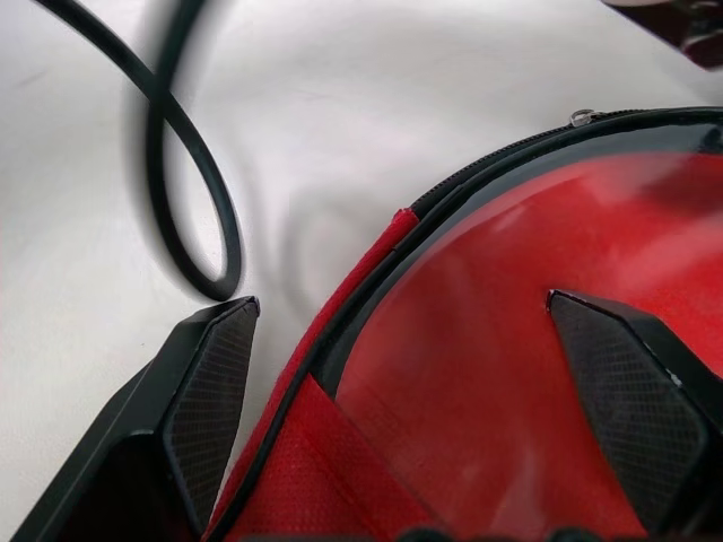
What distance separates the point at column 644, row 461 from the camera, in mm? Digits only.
69

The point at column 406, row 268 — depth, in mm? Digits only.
101

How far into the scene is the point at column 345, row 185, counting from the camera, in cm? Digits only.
15.7

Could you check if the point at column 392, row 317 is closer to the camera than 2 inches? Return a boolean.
false

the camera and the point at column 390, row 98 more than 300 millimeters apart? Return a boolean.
false

